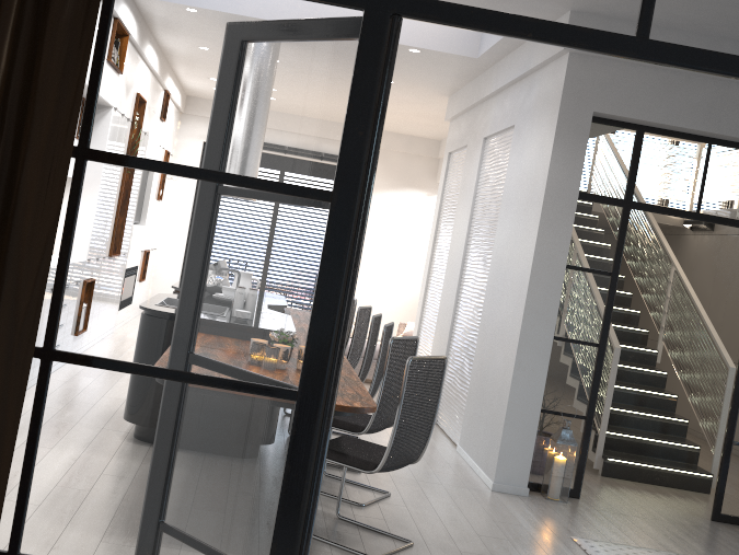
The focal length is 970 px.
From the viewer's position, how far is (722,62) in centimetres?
254

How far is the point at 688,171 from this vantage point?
7.09 metres

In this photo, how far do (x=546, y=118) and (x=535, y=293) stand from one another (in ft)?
4.20

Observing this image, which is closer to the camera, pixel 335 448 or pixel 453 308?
pixel 335 448

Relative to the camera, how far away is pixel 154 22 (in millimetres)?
2390

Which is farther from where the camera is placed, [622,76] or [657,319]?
[657,319]

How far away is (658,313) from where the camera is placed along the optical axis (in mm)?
9864

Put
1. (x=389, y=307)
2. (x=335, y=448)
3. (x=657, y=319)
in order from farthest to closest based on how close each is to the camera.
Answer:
(x=389, y=307)
(x=657, y=319)
(x=335, y=448)

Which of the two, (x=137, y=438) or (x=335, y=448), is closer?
(x=137, y=438)

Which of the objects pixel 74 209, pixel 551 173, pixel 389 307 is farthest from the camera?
pixel 389 307

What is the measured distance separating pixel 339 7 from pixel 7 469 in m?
1.36

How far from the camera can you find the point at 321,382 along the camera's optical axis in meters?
2.47

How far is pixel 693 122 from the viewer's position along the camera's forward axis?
22.6 feet

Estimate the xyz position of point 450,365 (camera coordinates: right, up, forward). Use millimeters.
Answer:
(734, -798, 8982)

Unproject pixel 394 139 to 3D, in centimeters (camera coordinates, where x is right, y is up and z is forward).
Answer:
(38, 213, 1500)

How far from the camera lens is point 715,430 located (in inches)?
329

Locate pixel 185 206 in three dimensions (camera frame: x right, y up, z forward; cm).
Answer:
(-46, 18, 242)

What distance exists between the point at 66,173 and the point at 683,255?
11.8 metres

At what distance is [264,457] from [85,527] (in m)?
0.48

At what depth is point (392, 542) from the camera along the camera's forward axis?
17.0 ft

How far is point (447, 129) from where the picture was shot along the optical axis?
1371 centimetres

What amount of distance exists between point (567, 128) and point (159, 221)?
191 inches

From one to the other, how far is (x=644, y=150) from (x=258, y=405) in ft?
17.2
